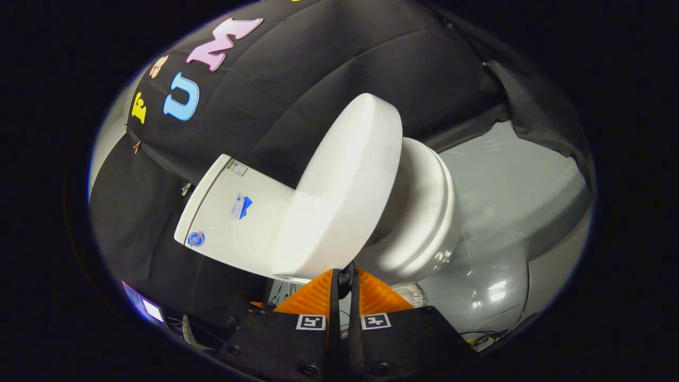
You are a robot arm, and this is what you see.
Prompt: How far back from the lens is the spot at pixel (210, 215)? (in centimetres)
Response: 37.0

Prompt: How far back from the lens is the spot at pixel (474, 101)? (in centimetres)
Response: 43.5

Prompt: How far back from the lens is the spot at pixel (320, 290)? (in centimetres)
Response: 10.2

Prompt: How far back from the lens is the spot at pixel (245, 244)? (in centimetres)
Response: 40.1

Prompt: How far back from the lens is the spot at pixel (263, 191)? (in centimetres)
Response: 50.4

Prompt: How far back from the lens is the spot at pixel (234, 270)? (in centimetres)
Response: 90.7

